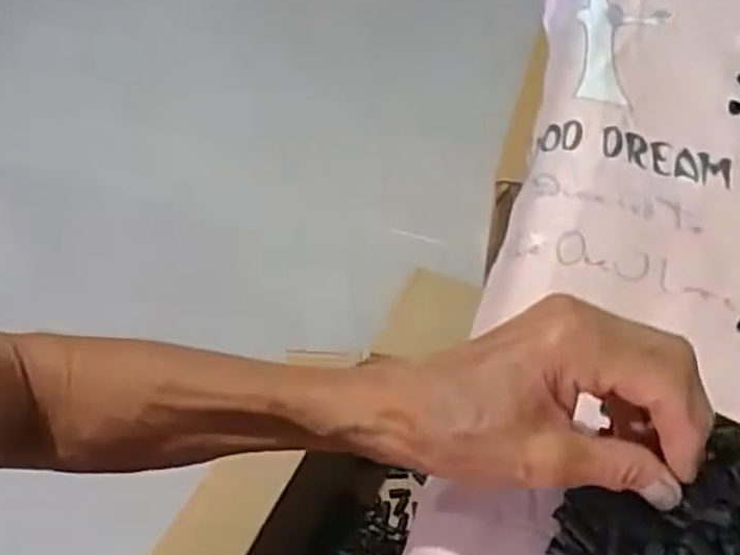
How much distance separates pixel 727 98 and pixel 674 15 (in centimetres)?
10.4

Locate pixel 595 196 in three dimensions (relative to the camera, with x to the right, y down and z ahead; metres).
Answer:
(0.133, -0.048, 0.473)

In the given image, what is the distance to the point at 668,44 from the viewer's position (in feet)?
1.909

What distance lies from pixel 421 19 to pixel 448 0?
0.238ft

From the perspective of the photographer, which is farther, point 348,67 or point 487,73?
point 348,67

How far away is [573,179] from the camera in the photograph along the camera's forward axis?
19.06 inches

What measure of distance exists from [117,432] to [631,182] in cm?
32.3

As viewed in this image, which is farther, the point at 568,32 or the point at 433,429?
the point at 568,32

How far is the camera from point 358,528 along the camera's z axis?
906 millimetres

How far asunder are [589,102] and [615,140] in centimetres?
4.1

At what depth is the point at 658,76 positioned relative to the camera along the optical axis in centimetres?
55.5

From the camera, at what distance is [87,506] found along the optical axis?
3.230ft

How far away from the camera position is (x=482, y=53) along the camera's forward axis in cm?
162.2

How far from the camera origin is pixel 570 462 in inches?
12.18

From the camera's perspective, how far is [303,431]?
349 mm

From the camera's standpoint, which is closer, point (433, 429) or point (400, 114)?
point (433, 429)

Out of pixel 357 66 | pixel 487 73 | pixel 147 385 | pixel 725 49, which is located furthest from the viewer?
pixel 357 66

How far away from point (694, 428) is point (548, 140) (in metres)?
0.259

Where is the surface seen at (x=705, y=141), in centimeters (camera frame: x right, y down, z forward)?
(21.2, -8.6, 50.9)

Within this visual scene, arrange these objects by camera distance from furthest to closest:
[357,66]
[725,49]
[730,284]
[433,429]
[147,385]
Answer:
[357,66] > [725,49] > [730,284] > [147,385] > [433,429]

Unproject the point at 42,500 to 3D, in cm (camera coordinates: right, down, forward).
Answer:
(-39.7, 27.0, 98.4)

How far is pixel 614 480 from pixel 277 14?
64.47 inches

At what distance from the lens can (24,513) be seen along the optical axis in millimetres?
973
